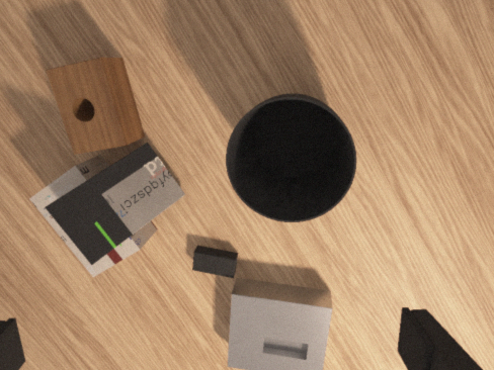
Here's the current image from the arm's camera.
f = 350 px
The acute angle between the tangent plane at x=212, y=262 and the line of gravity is 90°.
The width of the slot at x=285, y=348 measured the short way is 0.02 m.
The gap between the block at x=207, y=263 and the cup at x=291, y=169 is 0.09 m.
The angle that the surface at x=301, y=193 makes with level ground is 84°.
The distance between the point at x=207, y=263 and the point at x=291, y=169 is 0.13 m.
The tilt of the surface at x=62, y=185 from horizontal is 0°.
